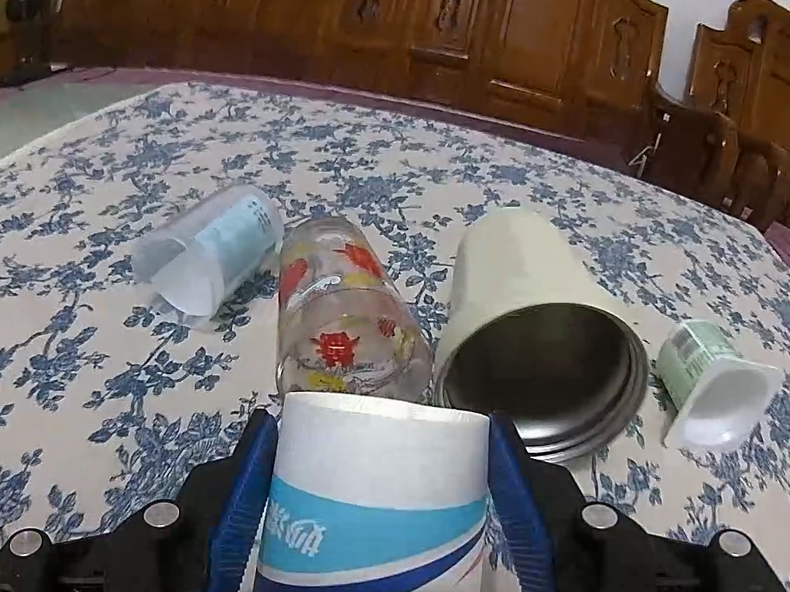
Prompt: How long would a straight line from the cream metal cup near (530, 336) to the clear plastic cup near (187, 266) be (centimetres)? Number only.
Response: 19

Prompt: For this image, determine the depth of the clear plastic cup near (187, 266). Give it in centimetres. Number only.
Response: 26

